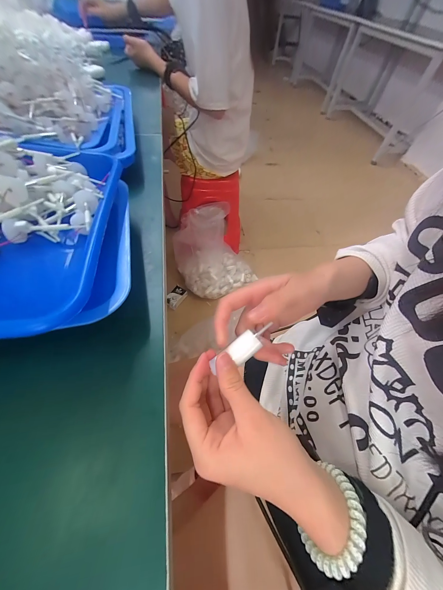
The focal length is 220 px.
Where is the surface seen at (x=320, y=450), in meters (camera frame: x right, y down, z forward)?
(0.119, 0.188, 0.259)

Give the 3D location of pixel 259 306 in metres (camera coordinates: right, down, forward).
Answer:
(0.032, 0.010, 0.182)

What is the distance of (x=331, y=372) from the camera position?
282 mm

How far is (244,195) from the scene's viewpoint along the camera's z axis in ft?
5.128

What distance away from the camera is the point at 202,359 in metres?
0.184

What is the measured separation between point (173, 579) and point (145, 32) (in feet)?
4.925

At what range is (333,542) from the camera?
13.7cm

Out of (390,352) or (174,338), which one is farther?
(174,338)

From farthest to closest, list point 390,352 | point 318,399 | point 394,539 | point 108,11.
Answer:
1. point 108,11
2. point 318,399
3. point 390,352
4. point 394,539

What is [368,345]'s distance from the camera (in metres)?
0.262

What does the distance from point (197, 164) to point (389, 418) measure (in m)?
0.972

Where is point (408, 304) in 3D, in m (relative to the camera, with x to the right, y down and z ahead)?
(0.156, 0.008, 0.180)

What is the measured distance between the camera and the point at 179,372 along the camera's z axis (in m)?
0.446

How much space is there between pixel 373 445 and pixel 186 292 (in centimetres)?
93.9

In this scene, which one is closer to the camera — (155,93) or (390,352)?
(390,352)

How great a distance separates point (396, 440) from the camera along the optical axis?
0.671 ft

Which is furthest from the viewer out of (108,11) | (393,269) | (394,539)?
(108,11)

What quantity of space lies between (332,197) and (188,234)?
158.7 centimetres

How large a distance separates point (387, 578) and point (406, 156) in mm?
2779

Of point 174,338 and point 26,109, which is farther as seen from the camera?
point 174,338

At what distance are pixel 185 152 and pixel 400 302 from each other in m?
0.933

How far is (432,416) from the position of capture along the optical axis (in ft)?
0.609

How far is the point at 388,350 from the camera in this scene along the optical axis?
197 mm
